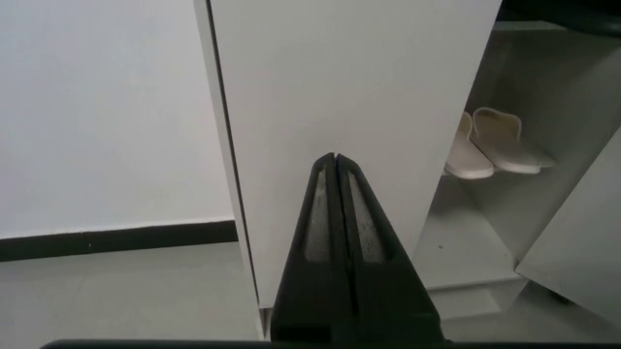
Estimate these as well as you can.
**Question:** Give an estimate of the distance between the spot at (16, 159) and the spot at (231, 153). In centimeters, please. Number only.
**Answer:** 53.7

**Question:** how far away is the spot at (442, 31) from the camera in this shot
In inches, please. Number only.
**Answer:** 11.5

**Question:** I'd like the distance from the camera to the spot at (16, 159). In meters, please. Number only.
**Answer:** 0.585

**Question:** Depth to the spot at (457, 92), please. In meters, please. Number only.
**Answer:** 0.333

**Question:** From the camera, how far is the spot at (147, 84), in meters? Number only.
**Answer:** 0.539

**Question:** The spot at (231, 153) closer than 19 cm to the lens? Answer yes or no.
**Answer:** No

